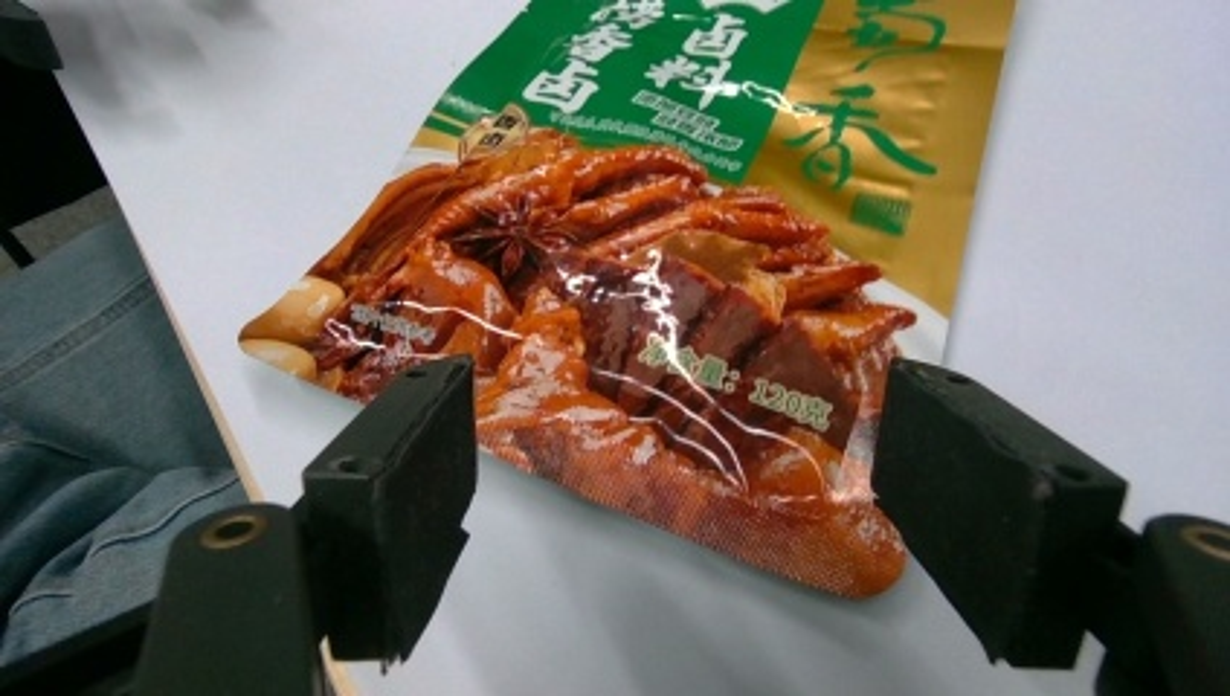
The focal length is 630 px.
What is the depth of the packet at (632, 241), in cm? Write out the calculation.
True size: about 15.9 cm
Opposite edges: (381, 192), (951, 303)
Size in the image = sqrt((951 - 381)^2 + (303 - 192)^2) = 581 px
Depth = focal length * true size / size in the image = 630 * 15.9 / 581 = 17.2 cm
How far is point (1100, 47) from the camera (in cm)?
19.7
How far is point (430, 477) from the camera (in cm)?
7.8
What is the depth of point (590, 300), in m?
0.15
